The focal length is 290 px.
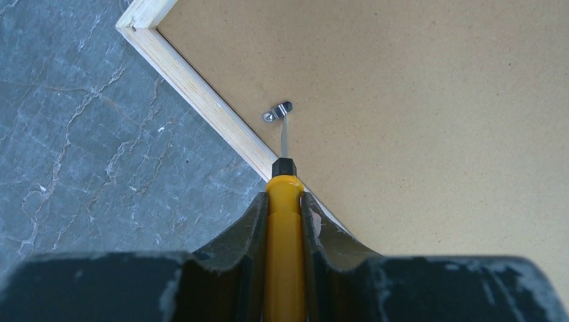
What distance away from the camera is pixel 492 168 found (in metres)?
0.200

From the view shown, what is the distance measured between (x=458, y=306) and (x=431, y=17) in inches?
7.30

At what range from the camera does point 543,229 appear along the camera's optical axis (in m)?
0.214

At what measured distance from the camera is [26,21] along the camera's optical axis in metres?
0.193

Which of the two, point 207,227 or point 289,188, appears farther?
point 207,227

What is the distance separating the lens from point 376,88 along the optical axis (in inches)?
7.38

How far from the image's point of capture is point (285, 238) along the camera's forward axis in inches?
4.36

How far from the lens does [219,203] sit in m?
0.236

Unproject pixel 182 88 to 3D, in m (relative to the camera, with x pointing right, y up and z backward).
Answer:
(-0.068, 0.047, -0.184)

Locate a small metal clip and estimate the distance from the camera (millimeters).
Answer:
(278, 111), 195 millimeters

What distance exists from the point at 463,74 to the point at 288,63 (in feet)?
0.361

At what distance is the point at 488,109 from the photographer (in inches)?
7.36

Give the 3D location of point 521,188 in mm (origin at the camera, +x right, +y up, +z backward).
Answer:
(165, -19, -204)

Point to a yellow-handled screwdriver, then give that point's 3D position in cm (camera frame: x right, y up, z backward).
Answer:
(284, 228), at (-0.2, -2.6, -11.5)

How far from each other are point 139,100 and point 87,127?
0.049m

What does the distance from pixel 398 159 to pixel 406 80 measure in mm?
53

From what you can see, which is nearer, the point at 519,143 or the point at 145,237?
the point at 519,143

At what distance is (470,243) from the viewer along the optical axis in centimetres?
22.3

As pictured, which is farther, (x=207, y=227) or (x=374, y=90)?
(x=207, y=227)
